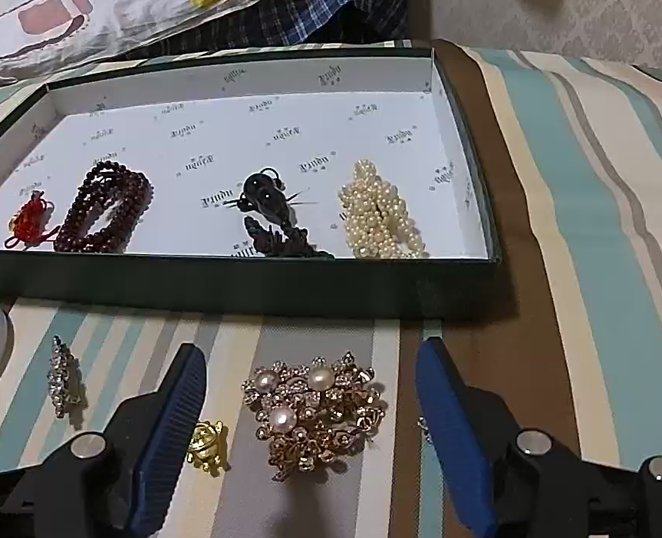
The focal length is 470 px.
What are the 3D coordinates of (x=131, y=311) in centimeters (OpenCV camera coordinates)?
(-9.1, 2.1, 20.1)

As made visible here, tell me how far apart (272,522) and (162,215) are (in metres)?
0.17

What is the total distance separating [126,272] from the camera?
182 millimetres

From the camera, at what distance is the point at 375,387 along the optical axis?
171mm

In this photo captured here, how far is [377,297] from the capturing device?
0.594 ft

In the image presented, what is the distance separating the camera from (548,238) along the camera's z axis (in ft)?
0.71

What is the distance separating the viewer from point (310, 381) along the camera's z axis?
16.2cm

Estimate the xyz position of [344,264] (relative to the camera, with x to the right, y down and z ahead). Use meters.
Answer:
(0.005, -0.002, 0.168)

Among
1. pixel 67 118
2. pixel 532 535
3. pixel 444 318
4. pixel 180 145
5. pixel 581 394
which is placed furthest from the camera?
pixel 67 118

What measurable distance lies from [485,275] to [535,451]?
0.10 metres

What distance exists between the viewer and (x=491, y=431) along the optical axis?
7.9 cm

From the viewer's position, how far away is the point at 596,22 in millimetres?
641

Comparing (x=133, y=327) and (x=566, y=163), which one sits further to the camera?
(x=566, y=163)

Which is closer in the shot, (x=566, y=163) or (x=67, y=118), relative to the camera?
(x=566, y=163)

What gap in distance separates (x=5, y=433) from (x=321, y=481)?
0.14m

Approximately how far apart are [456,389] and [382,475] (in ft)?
0.23

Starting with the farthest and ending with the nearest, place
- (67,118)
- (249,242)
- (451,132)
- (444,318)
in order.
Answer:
(67,118) > (451,132) > (249,242) > (444,318)

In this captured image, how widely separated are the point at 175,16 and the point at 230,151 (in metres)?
0.54

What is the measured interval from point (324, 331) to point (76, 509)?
0.14 m

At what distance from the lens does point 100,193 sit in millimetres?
251

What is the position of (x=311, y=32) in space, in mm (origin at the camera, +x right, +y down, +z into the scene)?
(-33, -433, 786)

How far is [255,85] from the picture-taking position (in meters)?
0.33

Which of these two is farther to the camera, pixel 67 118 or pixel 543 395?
pixel 67 118
